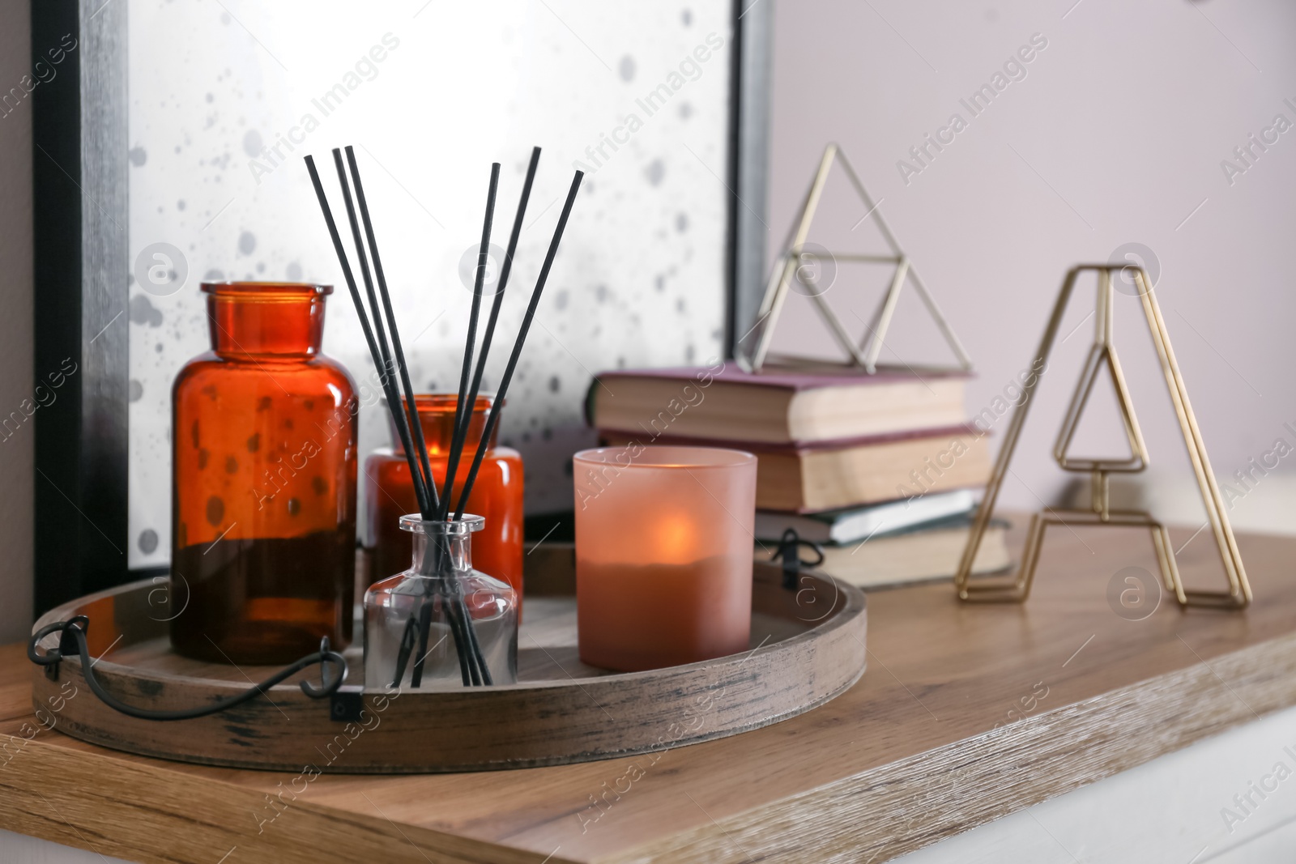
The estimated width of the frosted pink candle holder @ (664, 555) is 82 mm.
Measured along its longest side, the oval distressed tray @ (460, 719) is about 338 mm.
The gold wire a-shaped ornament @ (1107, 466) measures 124 mm across.
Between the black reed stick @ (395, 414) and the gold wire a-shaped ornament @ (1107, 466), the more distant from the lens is the gold wire a-shaped ornament.
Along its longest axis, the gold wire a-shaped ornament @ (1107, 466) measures 204 mm.
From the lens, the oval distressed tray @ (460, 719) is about 726 mm away.
